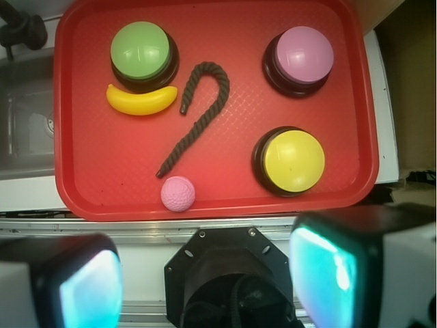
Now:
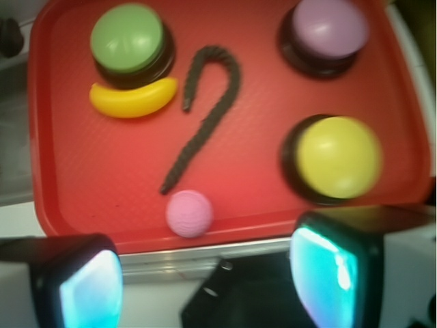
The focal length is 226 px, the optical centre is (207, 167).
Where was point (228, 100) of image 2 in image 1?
[217, 107]
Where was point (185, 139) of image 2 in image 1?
[180, 135]
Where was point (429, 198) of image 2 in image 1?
[371, 201]
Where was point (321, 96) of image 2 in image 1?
[291, 111]
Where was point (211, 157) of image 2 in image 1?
[199, 152]
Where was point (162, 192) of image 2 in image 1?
[158, 176]
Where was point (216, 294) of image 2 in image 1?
[192, 255]
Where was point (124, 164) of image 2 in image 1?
[130, 151]
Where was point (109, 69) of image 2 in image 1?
[124, 74]
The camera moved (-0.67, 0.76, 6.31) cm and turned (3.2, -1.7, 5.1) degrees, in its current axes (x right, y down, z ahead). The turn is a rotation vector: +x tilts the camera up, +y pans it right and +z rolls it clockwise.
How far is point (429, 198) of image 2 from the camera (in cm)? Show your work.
Match in image 1: (371, 201)
Lens distortion: too large to triangulate
Depth by eye ≈ 21.6 cm
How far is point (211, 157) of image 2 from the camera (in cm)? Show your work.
Match in image 1: (199, 152)
Lens distortion: small
Without the rotation = (199, 152) rotated by (-3.2, 1.7, -5.1) degrees = (205, 165)
Shift in y = 165 − 157 = 8 px, too small to triangulate
Depth by eye ≈ 22.8 cm
